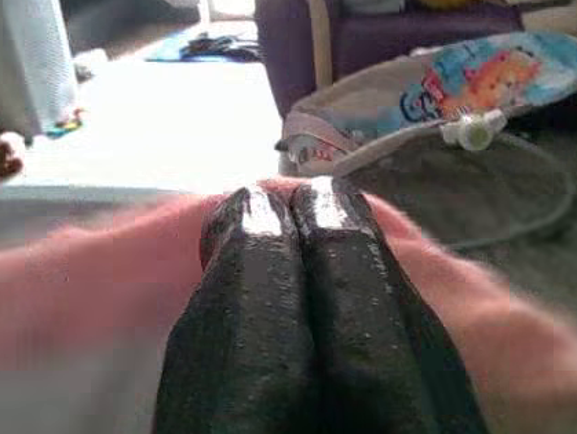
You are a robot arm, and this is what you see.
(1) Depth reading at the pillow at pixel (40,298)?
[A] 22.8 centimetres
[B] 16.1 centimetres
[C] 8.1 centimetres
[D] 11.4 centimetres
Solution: D
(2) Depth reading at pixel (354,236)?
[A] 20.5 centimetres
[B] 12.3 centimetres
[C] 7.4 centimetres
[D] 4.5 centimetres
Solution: C
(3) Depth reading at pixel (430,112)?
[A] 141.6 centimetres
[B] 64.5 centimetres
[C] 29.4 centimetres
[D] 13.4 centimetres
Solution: A
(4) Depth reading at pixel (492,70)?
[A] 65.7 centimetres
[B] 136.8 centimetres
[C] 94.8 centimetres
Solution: B
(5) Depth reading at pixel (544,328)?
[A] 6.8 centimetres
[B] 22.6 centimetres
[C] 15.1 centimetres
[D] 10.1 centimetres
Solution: D
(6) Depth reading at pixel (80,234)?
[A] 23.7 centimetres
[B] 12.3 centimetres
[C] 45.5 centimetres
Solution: B
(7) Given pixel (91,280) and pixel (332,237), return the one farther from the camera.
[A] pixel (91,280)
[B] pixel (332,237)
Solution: A
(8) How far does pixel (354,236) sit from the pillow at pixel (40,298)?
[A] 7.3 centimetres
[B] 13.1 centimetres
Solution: A
